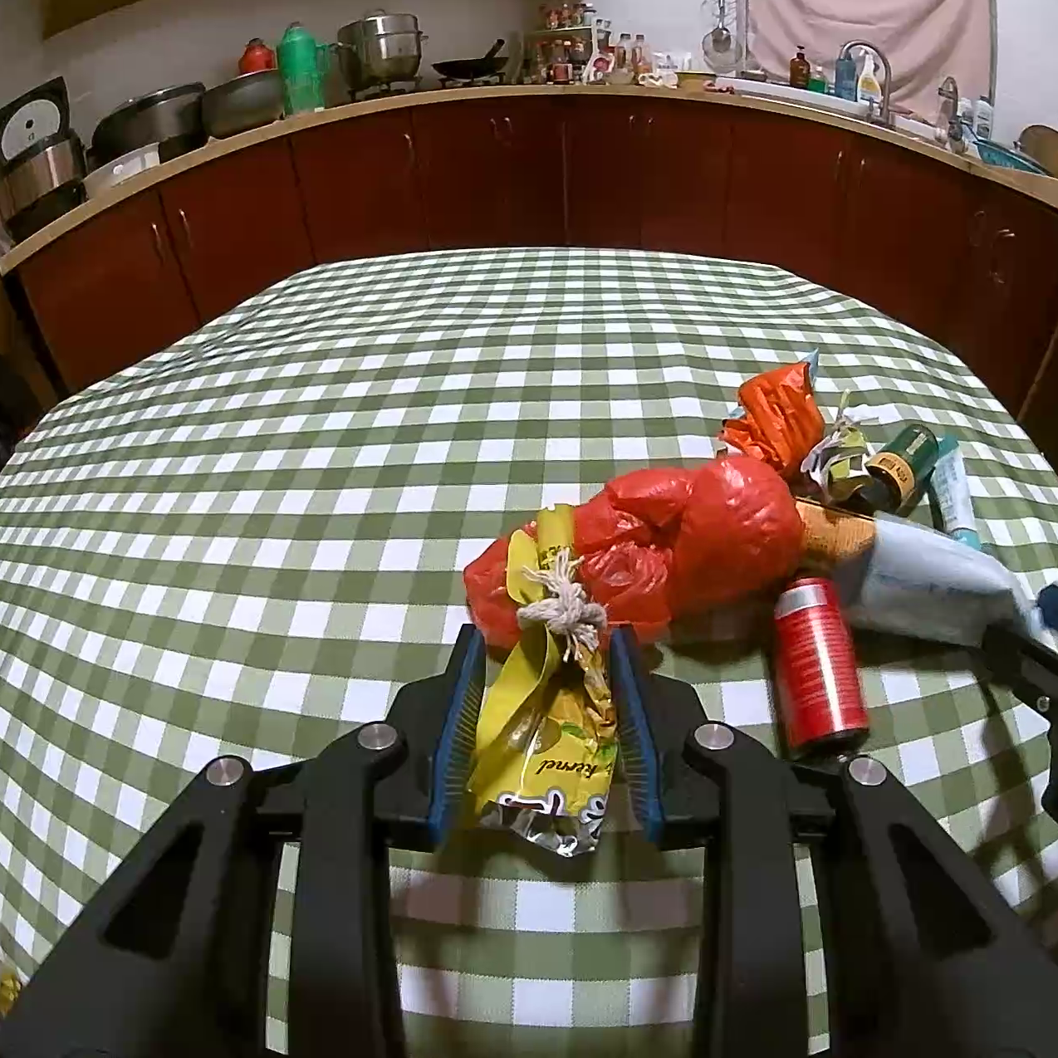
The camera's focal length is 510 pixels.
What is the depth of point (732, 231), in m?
1.478
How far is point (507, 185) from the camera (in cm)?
146.8
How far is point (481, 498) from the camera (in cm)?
20.2
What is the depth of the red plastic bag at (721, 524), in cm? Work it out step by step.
Actual size ≈ 3.9 cm
Opposite edges: (702, 466), (745, 595)
Size in the image = √((745 − 702)² + (595 − 466)²) = 136 px
Distance = focal length × actual size ÷ size in the image = 510 × 3.9 ÷ 136 = 14.6 cm
